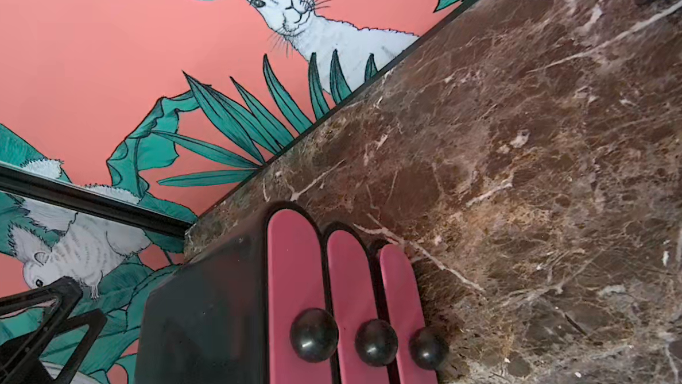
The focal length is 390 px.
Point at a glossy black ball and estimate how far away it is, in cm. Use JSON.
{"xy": [314, 332], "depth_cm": 23.2}
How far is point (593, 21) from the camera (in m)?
0.320
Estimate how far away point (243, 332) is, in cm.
23.5
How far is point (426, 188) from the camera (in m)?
0.396
